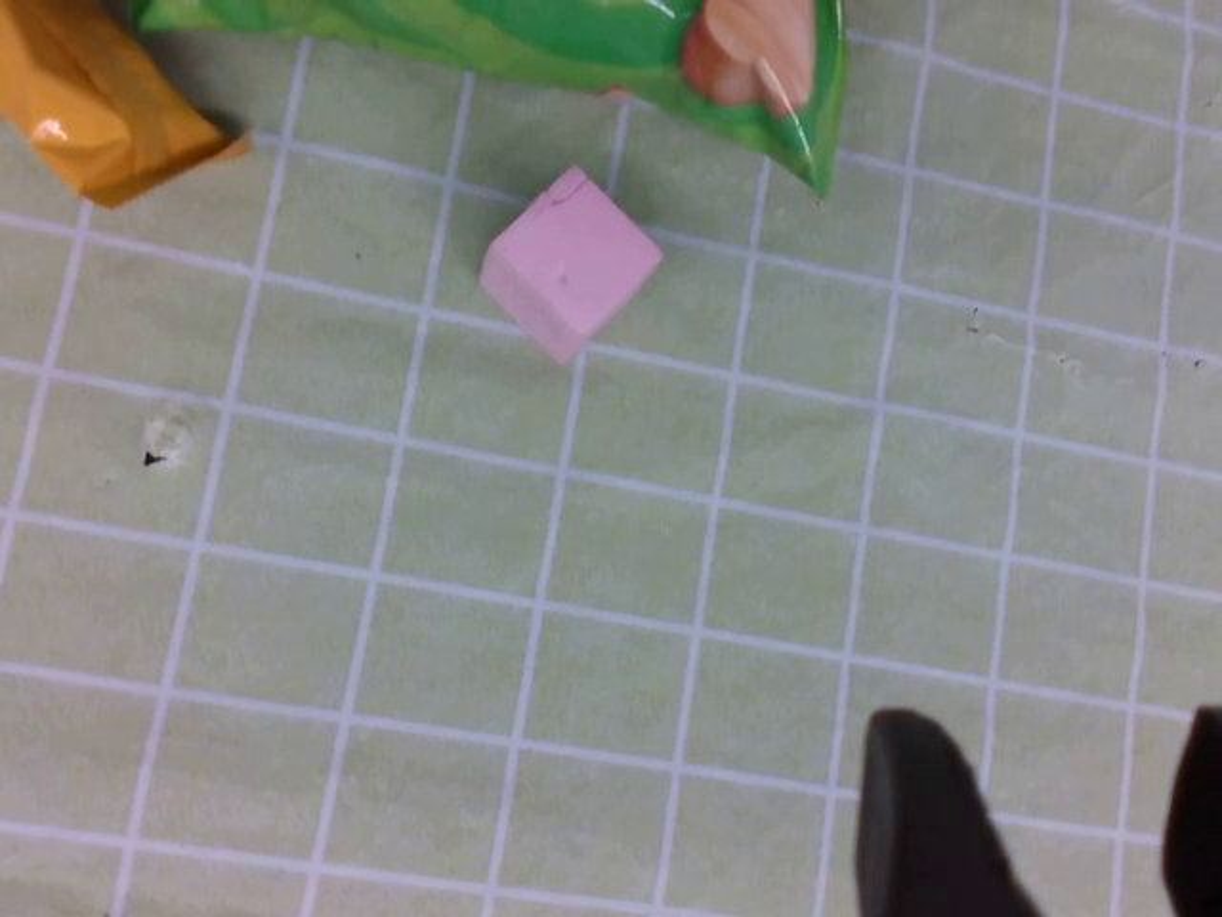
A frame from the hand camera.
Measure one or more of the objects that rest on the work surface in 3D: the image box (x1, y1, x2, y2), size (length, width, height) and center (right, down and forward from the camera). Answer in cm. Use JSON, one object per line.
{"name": "pink cube", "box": [481, 168, 663, 365], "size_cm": [3.7, 3.7, 3.5], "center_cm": [-1.3, -5.2, 33.3]}

